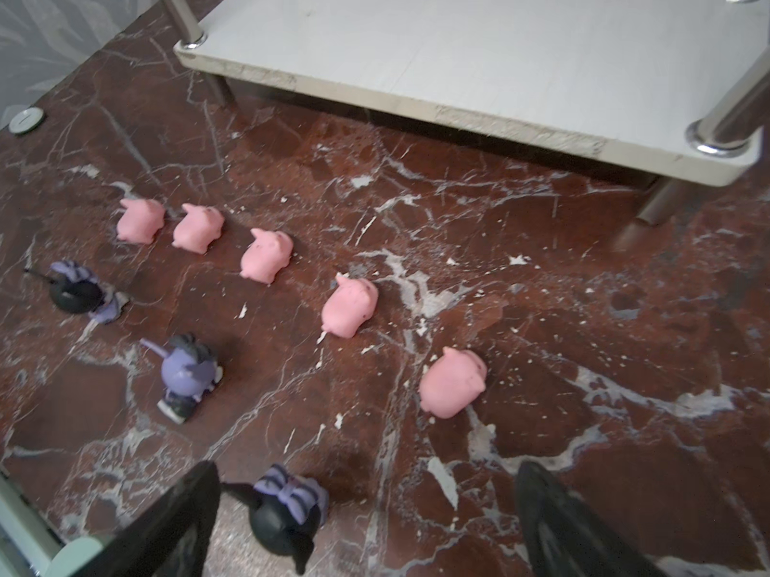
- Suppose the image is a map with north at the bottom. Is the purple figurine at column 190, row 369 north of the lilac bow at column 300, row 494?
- no
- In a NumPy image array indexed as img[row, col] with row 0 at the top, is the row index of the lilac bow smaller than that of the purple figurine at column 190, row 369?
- no
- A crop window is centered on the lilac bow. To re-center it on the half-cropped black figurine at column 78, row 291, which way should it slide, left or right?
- left
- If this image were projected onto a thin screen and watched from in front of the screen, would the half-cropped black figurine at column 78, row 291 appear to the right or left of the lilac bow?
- left
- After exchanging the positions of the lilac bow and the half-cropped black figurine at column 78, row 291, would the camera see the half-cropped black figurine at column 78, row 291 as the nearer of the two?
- yes
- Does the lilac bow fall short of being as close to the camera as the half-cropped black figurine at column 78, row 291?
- no
